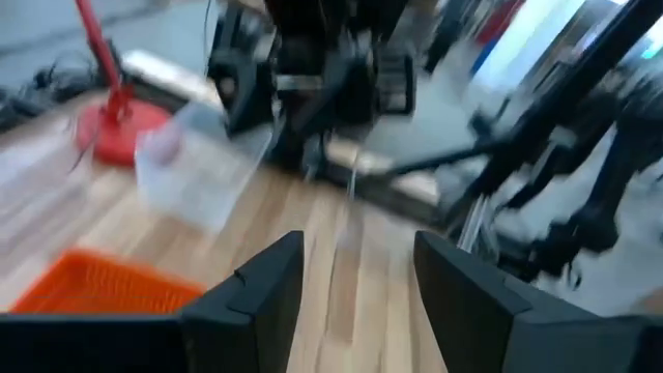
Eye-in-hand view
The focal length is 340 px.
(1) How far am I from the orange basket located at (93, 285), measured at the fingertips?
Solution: 35.9 cm
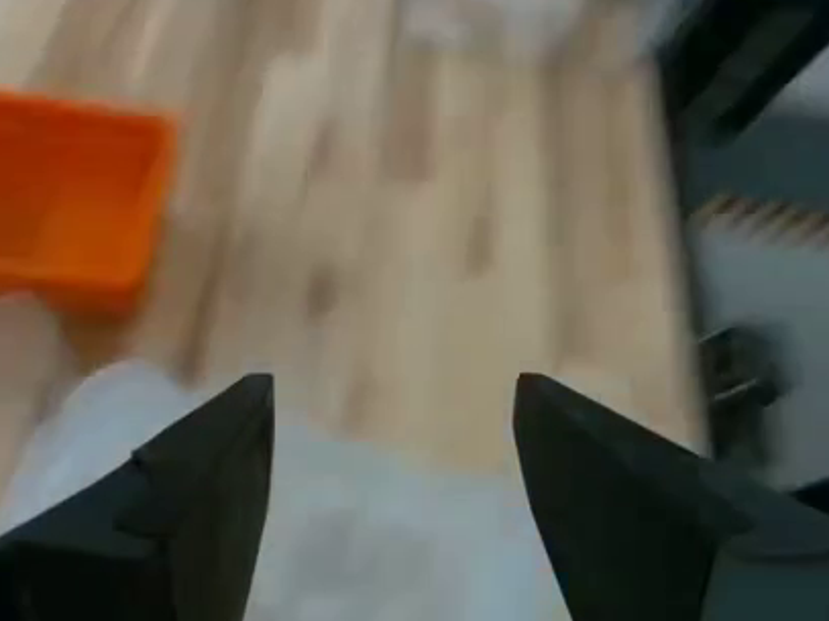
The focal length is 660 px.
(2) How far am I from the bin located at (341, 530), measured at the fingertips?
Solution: 29.1 cm
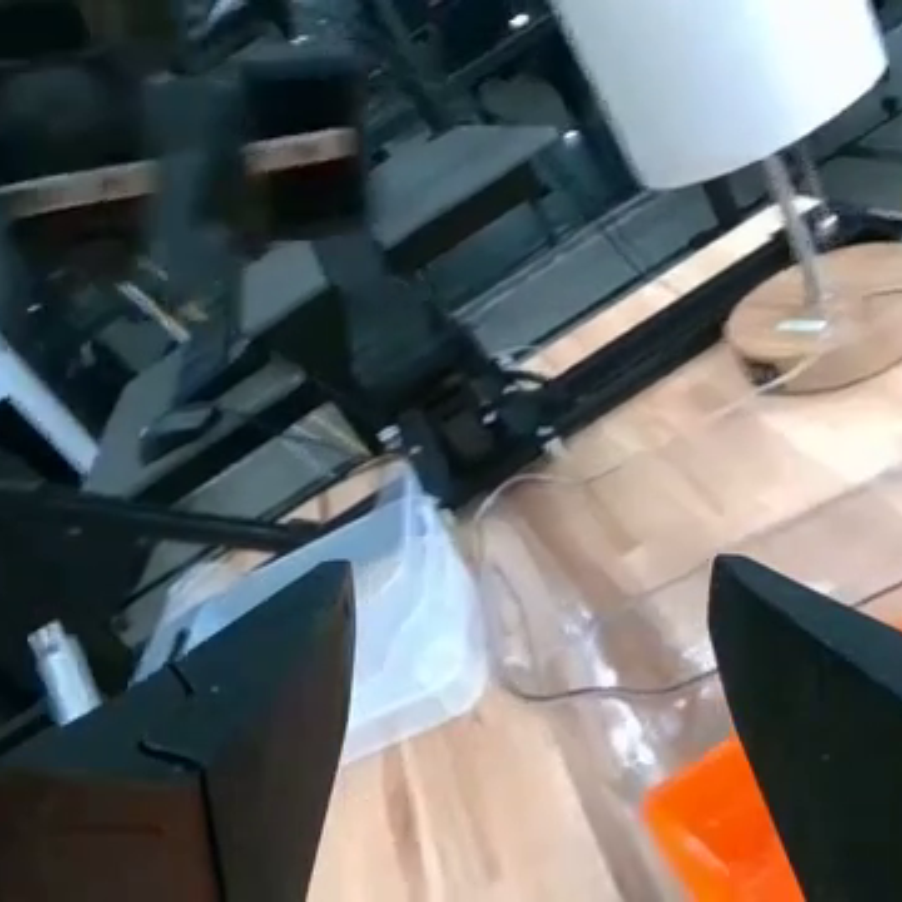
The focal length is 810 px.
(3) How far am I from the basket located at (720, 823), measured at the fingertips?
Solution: 24.5 cm
